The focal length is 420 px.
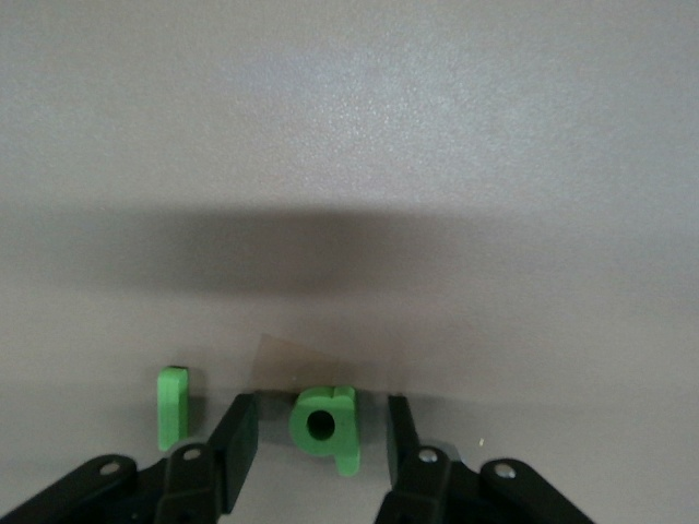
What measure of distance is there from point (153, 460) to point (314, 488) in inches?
2.51

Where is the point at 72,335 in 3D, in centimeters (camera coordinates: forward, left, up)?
(15.5, 10.4, -2.7)

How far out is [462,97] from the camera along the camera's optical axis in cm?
13.9

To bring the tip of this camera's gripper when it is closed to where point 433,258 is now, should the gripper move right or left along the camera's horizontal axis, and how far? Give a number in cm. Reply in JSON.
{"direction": "right", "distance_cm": 3.9}

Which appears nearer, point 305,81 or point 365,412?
point 305,81

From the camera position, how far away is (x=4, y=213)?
0.148 m

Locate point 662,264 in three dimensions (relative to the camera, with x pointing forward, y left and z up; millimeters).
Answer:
(148, -110, 0)

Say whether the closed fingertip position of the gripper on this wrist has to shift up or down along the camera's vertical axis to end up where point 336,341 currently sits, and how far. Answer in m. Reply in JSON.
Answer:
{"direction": "up", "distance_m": 0.031}

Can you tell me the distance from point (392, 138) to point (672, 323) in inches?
4.77

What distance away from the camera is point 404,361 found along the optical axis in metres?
0.156

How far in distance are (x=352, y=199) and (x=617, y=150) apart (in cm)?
9.1

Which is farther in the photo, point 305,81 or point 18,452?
point 18,452

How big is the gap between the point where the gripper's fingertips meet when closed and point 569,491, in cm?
10.0

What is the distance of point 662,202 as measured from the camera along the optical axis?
0.144 meters

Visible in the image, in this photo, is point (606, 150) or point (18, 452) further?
point (18, 452)

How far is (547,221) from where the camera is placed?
14.6cm

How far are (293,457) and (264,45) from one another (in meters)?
0.149

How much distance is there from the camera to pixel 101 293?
0.152m

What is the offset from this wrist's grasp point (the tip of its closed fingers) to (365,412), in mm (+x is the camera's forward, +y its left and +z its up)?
(-4, -16, 4)

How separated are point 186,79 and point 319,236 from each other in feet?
0.224

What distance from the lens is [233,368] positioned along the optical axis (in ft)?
0.515

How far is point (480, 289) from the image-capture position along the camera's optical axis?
150mm

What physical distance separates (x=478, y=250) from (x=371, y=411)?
0.072 metres

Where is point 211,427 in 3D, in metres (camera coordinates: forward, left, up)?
(0.161, 0.054, -0.063)

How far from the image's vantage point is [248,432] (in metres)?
0.146
